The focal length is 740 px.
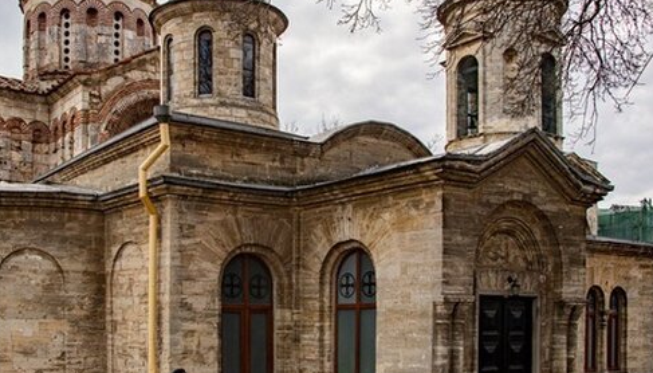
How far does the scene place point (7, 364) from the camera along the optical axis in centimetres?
1101

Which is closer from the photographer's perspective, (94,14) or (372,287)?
(372,287)

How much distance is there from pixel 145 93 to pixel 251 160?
826cm

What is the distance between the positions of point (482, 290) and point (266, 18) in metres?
5.15

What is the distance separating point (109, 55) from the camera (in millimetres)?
21257

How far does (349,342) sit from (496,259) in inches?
93.9

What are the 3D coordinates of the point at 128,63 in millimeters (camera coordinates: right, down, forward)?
(-5104, -3157, 18754)

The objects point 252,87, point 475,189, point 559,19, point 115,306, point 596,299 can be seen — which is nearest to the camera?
point 559,19

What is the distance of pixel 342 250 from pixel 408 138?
3718 millimetres

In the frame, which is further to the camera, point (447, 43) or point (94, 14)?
point (94, 14)

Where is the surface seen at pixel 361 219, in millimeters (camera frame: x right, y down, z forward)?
(480, 457, 10291)

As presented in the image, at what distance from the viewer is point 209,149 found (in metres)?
11.3

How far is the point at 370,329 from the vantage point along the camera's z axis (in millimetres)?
10330

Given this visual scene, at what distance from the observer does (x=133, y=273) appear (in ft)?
36.4

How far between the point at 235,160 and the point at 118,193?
1872mm

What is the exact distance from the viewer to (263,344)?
11058 millimetres

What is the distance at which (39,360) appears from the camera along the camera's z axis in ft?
36.4

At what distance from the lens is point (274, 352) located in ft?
36.3

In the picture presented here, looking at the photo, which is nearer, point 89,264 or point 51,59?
point 89,264

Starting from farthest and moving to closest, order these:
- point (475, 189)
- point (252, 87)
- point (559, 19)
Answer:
point (252, 87)
point (475, 189)
point (559, 19)

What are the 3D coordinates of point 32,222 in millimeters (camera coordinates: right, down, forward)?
(-4591, 555, 11297)

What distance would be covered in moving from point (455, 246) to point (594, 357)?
966 cm

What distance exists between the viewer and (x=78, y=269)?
1151cm
